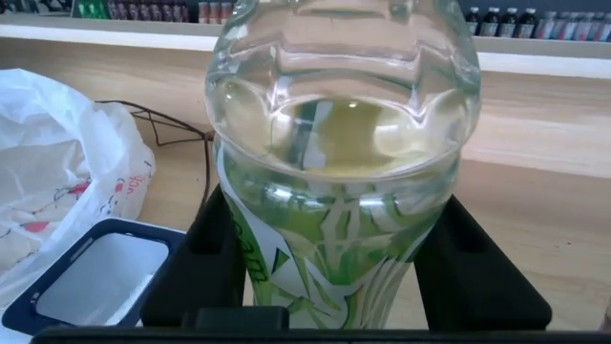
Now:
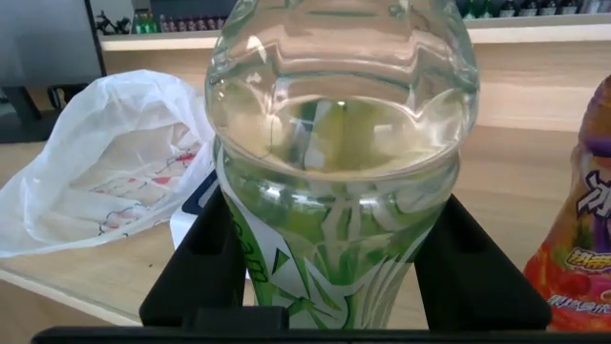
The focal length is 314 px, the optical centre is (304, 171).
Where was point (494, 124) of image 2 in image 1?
[463, 156]
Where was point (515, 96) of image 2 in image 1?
[488, 127]
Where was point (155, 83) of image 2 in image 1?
[36, 89]
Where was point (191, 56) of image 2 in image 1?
[110, 51]
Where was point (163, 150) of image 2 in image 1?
[56, 175]
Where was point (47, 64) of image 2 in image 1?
out of view
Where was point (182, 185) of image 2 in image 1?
[54, 242]
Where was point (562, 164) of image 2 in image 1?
[542, 218]
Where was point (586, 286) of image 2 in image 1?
out of view
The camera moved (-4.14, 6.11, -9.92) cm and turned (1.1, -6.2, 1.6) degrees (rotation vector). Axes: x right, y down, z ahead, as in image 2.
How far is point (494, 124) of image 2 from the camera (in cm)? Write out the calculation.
In image 1: (463, 156)
Lens distortion: small
Corrected for the turn = (463, 156) rotated by (-1.1, 6.2, -1.6) degrees = (508, 156)
Parallax in y = 156 - 124 = 32 px
Pixels from centre = 156 - 171 = -15 px
Depth = (focal length * move down - pixels from centre * move ahead) / parallax = (314 * 6.11 - (-15) * (-9.92)) / 32 = (1918.54 - 148.8) / 32 = 1769.74 / 32 = 55.3 cm
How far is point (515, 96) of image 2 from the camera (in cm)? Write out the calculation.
In image 1: (488, 127)
Lens distortion: small
Corrected for the turn = (488, 127) rotated by (-1.1, 6.2, -1.6) degrees = (535, 124)
Parallax in y = 124 - 96 = 28 px
Pixels from centre = 124 - 171 = -47 px
Depth = (focal length * move down - pixels from centre * move ahead) / parallax = (314 * 6.11 - (-47) * (-9.92)) / 28 = (1918.54 - 466.24) / 28 = 1452.3 / 28 = 51.9 cm
